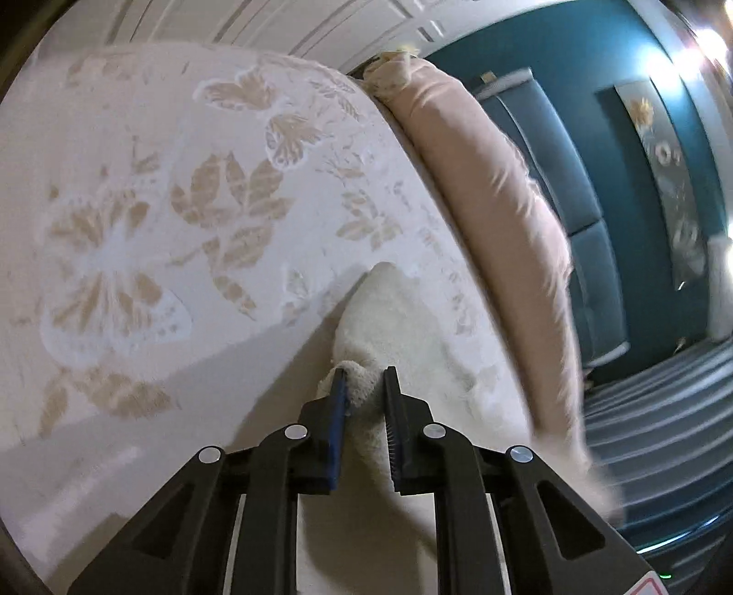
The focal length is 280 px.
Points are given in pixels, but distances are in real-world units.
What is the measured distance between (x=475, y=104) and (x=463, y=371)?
22.14 inches

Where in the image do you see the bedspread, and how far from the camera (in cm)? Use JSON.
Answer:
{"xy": [183, 206], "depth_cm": 14.1}

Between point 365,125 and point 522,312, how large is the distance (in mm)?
527

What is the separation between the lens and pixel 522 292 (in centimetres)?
58.5

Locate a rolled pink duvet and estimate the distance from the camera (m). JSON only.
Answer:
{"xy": [495, 206], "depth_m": 0.521}

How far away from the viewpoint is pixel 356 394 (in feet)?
0.382

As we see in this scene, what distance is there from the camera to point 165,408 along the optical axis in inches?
4.24

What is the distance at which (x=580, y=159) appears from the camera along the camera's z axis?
1.102 meters

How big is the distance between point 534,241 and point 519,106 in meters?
1.237

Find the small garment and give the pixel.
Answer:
(390, 311)

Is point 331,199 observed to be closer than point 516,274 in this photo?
Yes

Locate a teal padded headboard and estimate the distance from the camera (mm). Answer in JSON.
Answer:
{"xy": [550, 151], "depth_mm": 1169}

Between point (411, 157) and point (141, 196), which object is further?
point (411, 157)

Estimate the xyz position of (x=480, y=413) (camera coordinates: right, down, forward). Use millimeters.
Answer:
(177, 164, 397)

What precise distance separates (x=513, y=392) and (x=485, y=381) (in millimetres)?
212

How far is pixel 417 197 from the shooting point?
0.446 metres

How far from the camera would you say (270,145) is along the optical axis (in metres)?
0.211

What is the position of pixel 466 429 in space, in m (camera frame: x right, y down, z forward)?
(0.134, 0.162, 0.342)

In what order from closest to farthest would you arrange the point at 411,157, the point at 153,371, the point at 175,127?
the point at 153,371, the point at 175,127, the point at 411,157

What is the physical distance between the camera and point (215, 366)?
0.137 metres

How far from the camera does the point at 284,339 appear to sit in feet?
0.587
